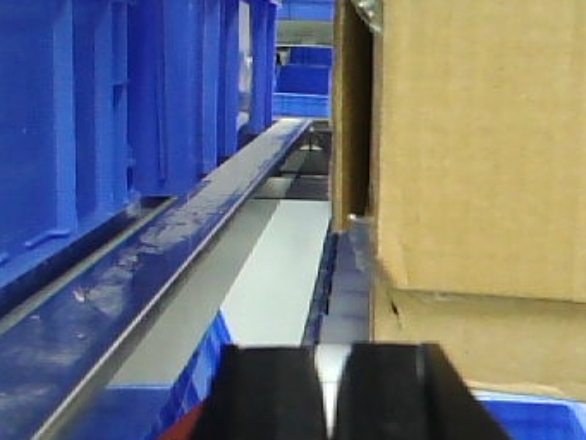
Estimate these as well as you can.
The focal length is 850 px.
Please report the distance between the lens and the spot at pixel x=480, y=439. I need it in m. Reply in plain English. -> The depth is 0.090m.
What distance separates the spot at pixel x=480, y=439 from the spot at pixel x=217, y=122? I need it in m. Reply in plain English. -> Close to 0.626m.
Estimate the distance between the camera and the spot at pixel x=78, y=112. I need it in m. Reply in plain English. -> The camera is 0.489m from the spot at pixel x=78, y=112.
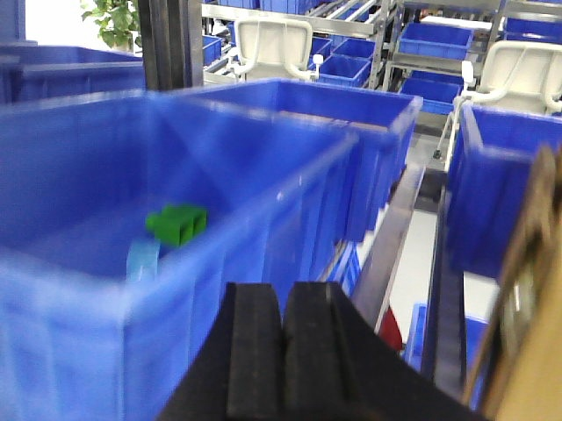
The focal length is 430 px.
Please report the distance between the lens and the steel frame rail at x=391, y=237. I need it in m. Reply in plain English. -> The depth is 0.635m.
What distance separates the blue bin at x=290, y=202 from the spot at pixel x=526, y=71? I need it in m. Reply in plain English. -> Close to 2.045m.
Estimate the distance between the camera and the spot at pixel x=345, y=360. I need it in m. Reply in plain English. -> The camera is 0.082m from the spot at pixel x=345, y=360.
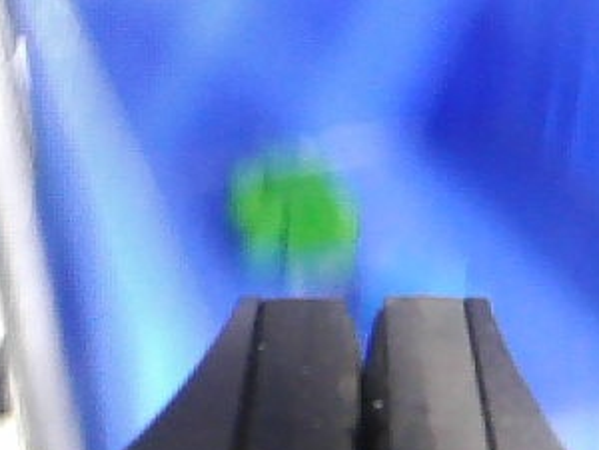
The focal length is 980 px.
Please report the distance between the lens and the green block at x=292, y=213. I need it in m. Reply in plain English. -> The depth is 0.517m.
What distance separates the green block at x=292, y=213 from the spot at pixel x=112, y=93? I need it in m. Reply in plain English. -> Close to 0.136m.
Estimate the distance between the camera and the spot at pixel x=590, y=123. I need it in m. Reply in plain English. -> The camera is 0.563m from the spot at pixel x=590, y=123.
